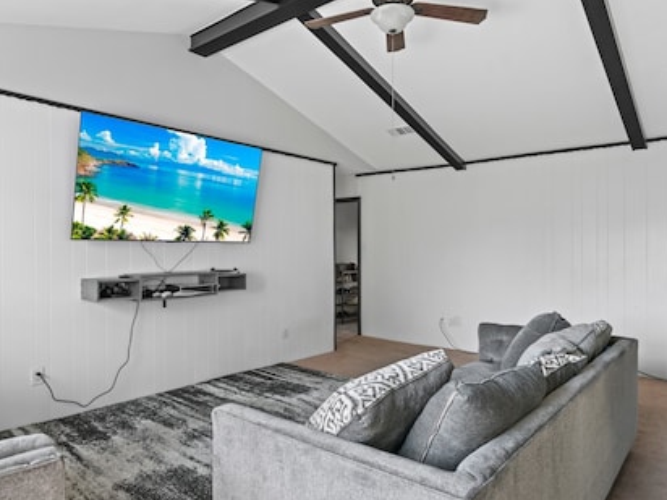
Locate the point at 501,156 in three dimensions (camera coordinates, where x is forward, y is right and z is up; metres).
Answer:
(5.68, 1.96, 1.10)

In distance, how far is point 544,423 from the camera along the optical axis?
160 centimetres

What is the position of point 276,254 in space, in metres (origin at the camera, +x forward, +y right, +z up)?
(5.52, -0.63, -0.05)

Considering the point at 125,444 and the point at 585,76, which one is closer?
the point at 125,444

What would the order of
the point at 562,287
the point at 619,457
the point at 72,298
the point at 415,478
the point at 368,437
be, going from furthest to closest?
the point at 562,287 → the point at 72,298 → the point at 619,457 → the point at 368,437 → the point at 415,478

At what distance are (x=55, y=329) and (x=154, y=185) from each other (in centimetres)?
136

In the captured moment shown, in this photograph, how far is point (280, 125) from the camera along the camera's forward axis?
542 centimetres

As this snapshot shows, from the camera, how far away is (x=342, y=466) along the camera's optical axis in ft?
4.58

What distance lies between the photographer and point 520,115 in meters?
4.75

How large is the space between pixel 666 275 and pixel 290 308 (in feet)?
12.7

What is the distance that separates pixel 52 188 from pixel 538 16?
3.78m

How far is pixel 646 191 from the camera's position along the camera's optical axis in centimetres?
478

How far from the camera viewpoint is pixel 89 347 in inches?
159

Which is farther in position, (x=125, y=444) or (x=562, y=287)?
(x=562, y=287)

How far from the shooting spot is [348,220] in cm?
873

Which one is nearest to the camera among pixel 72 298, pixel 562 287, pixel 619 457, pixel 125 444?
pixel 619 457

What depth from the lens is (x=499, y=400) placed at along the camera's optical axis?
1522 millimetres

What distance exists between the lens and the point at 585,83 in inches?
159

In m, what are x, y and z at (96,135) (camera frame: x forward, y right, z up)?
(3.84, -1.81, 0.88)

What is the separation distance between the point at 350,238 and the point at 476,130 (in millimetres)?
3893

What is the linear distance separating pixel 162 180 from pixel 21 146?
3.35 ft

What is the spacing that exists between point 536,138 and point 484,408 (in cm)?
436

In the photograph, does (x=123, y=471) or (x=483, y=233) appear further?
(x=483, y=233)
